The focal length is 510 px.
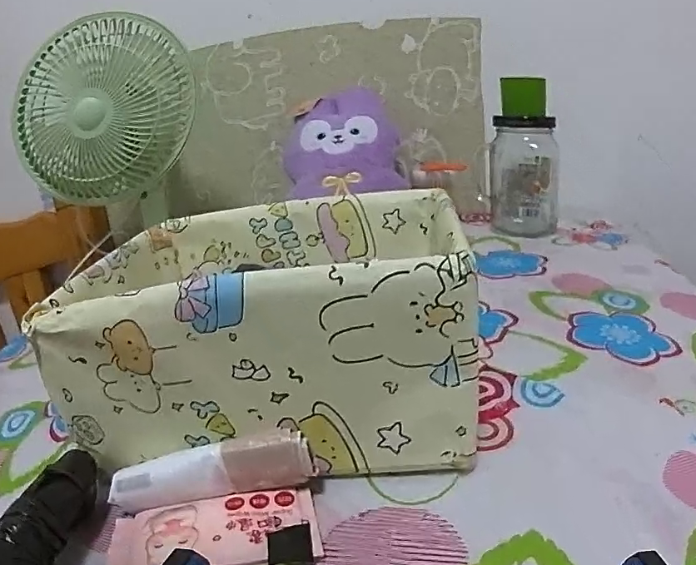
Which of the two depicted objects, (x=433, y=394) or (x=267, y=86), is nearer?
(x=433, y=394)

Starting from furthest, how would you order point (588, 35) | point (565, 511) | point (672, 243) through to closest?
point (672, 243) > point (588, 35) > point (565, 511)

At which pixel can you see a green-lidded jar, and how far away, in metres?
(523, 175), 0.545 metres

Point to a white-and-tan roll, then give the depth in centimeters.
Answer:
(219, 471), 19.4 centimeters

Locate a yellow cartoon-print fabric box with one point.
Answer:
(269, 359)

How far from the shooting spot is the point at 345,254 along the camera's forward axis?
1.073ft

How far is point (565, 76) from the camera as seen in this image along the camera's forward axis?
63.1 centimetres

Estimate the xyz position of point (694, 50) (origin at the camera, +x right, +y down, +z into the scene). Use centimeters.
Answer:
(48.2, -38.8, 58.4)

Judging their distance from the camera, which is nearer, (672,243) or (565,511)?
(565,511)

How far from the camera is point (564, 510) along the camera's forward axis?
17.8 cm

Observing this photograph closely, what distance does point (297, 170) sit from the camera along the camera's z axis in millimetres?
609

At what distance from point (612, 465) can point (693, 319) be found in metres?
0.205

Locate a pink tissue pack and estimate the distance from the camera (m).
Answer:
(215, 537), 0.178 m

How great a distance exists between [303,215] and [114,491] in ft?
0.649

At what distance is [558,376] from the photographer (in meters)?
0.273

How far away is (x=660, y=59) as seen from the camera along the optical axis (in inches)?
23.60

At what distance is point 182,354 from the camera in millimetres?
194

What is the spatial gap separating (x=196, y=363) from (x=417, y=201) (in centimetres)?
17.7

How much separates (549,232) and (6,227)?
81.3 centimetres

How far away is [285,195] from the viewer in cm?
72.0

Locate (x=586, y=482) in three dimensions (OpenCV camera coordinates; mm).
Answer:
(102, 83, 190)
